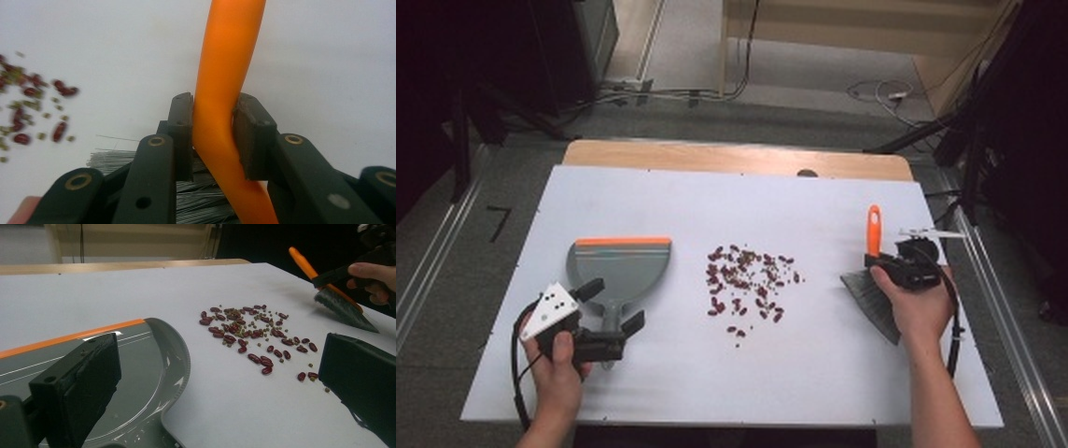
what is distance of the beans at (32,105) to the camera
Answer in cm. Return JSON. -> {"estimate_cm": 18.3}
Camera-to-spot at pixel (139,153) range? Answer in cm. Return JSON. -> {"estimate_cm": 6.6}
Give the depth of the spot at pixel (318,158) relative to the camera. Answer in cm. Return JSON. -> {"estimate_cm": 6.1}
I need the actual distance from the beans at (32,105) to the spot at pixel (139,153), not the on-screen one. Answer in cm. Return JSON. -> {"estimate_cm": 17.7}
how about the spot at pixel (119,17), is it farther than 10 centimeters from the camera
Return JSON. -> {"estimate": true}
